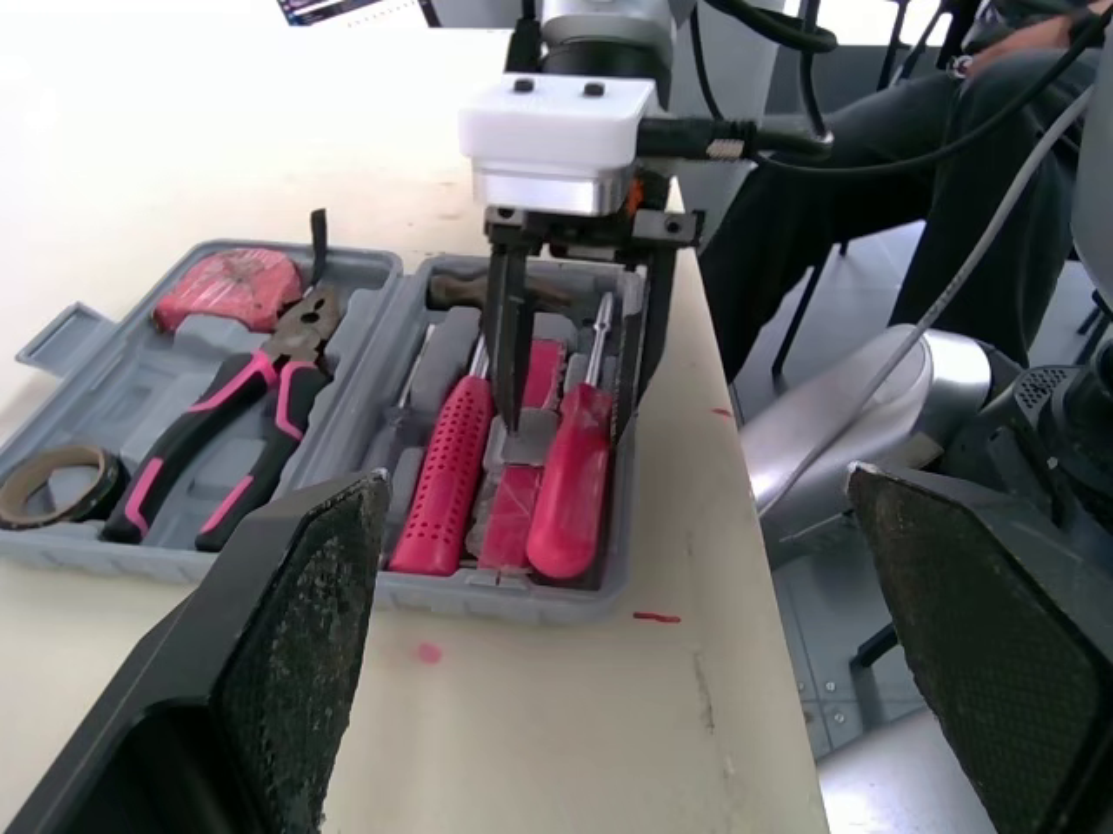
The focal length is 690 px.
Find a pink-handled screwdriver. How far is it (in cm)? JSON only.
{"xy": [430, 546], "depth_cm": 23.2}
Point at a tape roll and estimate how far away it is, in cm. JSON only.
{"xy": [32, 473], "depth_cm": 25.9}
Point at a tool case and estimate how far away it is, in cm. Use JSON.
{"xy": [129, 377], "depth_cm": 30.9}
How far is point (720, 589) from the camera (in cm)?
24.6
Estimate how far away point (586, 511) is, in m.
0.238
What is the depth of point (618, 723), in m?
0.213
